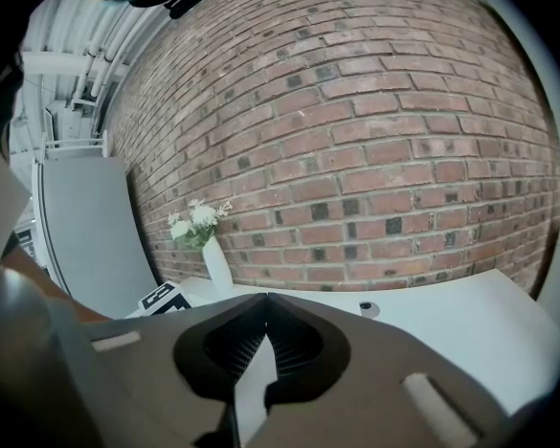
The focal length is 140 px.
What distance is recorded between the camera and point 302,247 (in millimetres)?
398

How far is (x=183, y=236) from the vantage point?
364mm

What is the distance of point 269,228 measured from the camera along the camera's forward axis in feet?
1.37

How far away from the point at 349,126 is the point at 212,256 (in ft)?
1.77

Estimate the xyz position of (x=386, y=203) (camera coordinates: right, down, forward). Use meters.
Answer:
(0.252, -0.049, 0.302)

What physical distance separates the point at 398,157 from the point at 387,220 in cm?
15.1

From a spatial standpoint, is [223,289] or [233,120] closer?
[233,120]

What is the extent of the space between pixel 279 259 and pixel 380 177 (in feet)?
1.15

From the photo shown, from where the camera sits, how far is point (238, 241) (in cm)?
46.6

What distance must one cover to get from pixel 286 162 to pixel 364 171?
0.619 feet

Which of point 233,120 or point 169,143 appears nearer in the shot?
point 233,120

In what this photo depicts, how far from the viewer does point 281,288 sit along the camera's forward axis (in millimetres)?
456

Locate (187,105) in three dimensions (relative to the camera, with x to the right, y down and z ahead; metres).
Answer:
(-0.349, -0.460, 0.401)

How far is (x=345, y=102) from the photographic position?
0.27 meters

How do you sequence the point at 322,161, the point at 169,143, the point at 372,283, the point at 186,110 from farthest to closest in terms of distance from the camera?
the point at 169,143 > the point at 186,110 > the point at 372,283 > the point at 322,161

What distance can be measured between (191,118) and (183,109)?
83mm

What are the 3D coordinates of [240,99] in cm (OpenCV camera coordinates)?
(-11.0, -37.2, 34.2)

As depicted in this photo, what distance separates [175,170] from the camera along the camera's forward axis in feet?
1.61

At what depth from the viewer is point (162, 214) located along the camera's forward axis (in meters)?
0.59

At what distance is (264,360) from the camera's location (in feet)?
0.68

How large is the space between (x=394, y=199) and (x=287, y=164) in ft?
0.90

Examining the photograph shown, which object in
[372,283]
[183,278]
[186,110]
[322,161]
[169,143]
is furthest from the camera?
[183,278]
